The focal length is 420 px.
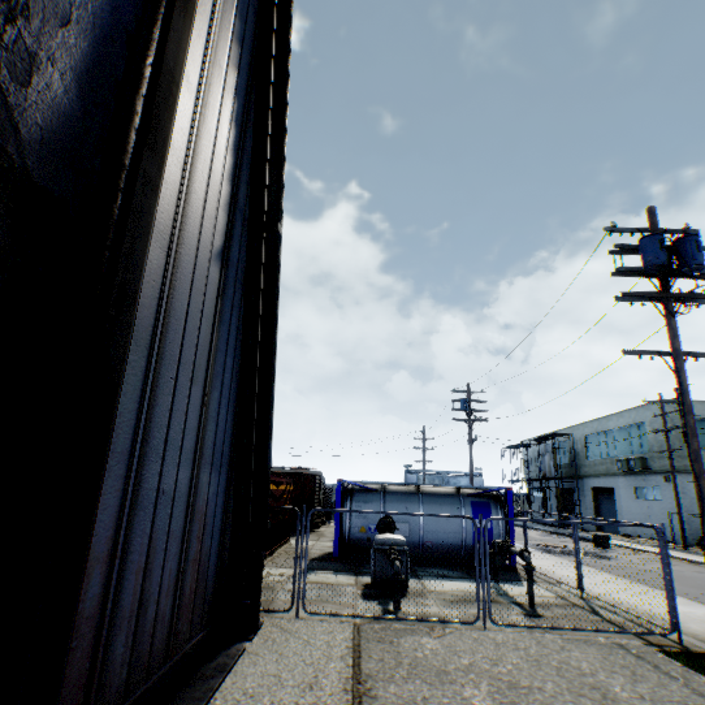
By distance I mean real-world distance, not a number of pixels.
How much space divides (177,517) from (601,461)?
41.8 meters

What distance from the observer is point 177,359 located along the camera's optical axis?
12.9ft

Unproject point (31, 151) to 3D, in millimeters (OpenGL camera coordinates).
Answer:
(-1643, 1021, -2146)

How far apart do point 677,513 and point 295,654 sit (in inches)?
1206

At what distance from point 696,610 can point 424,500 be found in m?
8.30

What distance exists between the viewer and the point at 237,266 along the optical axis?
5.78 meters

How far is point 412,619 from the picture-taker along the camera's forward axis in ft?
26.6

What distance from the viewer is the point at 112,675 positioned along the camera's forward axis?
115 inches

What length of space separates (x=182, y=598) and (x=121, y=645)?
1154 millimetres

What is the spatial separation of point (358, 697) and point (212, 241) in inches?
204

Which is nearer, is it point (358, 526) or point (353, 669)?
point (353, 669)

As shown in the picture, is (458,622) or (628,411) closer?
(458,622)

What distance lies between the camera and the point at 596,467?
38.0 meters

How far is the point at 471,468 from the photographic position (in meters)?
26.4

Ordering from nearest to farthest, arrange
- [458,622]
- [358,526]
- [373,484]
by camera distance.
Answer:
1. [458,622]
2. [358,526]
3. [373,484]

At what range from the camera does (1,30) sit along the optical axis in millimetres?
1972

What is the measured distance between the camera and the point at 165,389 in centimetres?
371

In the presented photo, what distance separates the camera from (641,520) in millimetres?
31847

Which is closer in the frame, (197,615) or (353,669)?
(197,615)

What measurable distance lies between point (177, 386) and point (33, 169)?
2.20 meters

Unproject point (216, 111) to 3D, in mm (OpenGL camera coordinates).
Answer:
(-1557, 2733, -4847)

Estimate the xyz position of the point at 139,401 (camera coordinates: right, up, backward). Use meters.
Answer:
(-1.70, -0.40, -3.27)

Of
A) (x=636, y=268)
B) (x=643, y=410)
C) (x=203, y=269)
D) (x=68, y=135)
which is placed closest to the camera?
(x=68, y=135)
